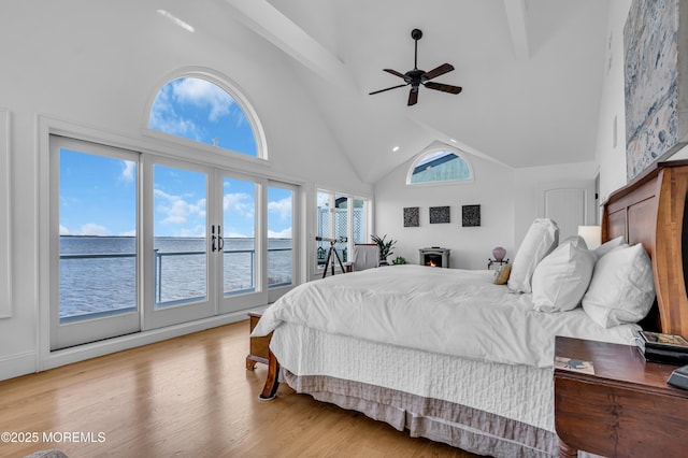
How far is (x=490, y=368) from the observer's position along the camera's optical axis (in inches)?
64.7

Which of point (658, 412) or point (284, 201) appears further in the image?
point (284, 201)

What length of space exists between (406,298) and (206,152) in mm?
3139

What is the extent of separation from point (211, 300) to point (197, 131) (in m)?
2.05

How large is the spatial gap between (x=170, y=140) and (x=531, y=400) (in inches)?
150

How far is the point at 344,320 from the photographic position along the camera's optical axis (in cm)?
203

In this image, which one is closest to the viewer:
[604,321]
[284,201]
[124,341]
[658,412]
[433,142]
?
[658,412]

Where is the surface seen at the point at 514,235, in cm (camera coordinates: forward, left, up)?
(617, -297, -12)

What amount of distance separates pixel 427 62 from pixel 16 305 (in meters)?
5.00

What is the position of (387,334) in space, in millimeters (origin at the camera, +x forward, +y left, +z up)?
(1877, -231, -562)

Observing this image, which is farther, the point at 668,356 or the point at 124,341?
the point at 124,341

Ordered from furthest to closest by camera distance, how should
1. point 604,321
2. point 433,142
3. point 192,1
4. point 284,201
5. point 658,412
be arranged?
point 433,142, point 284,201, point 192,1, point 604,321, point 658,412

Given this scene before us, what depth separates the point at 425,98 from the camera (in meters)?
5.19

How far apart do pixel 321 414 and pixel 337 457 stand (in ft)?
1.42

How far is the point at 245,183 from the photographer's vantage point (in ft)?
15.4

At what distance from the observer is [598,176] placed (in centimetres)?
498

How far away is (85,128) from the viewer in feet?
9.97

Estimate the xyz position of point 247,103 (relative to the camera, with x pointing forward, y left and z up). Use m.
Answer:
(4.68, 1.27, 1.66)

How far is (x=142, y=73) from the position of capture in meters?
3.44

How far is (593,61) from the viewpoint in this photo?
4023mm

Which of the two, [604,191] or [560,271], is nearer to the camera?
[560,271]

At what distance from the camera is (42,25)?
2779 mm

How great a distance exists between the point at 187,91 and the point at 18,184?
2.01 meters
